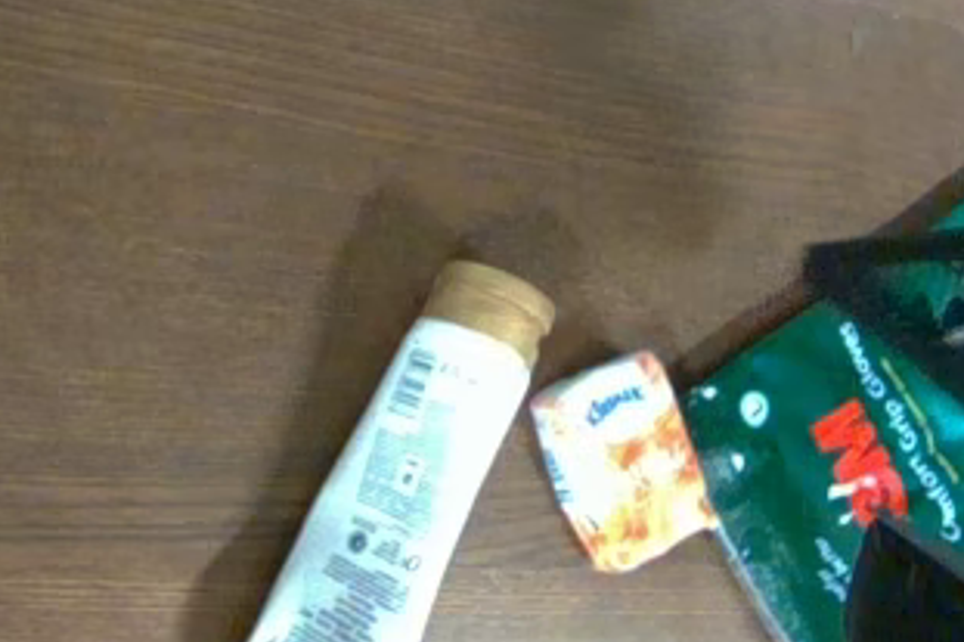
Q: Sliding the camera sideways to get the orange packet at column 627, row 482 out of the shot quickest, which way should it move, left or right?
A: left
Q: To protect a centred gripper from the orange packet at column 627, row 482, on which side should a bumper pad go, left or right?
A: right
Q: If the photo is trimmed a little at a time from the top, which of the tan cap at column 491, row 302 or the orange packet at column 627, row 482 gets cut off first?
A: the tan cap
